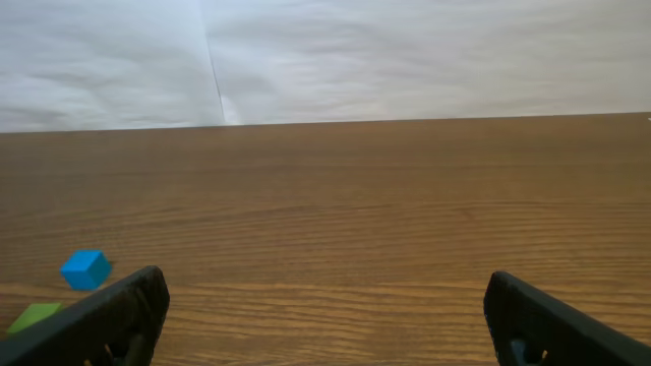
**How far do I shift left or right to line up with the blue block at (86, 267)? Tell me briefly.**
Looks like 22.6 cm left.

**How far ahead of your fingertips is the blue block at (86, 267), counting only the way the gripper faces? Answer in a sentence.**
The blue block at (86, 267) is 16.0 cm ahead.

**What 3D move, in the hand's own frame, puts the fingertips on the green cube at (37, 311)? Answer in a sentence.**
Travel 23.4 cm left, 14.2 cm down and 11.0 cm forward.

